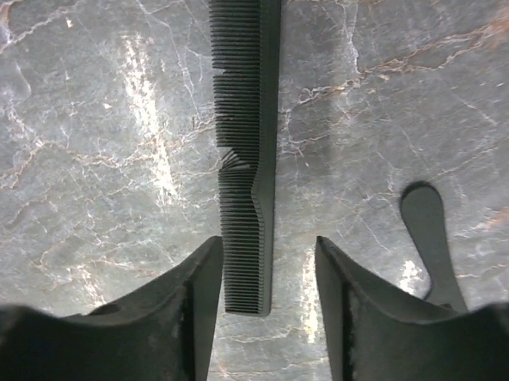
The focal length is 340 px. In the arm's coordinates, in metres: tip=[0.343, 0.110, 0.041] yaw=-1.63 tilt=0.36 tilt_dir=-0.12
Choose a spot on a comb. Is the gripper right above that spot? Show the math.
Comb: pixel (245, 16)
Spot straight below the gripper: (268, 210)
Gap right in the image ≈ -0.007 m
Gap up in the image ≈ 0.089 m
Image right, in the arm's axes = (cos(yaw), sin(yaw)) = (cos(-1.63), sin(-1.63)) = (-0.059, -0.998)
Image up, in the arm's axes = (-sin(yaw), cos(yaw)) = (0.998, -0.059)
Move = gap right · image right + gap up · image up = -0.007 · (-0.059, -0.998) + 0.089 · (0.998, -0.059) = (0.089, 0.002) m
Goal = tip + move = (0.343, 0.110) + (0.089, 0.002) = (0.432, 0.112) m
Distance to move = √(0.089² + 0.002²) = 0.089 m
Lined up (within 0.02 m)? 0.089 ≥ 0.02, so no
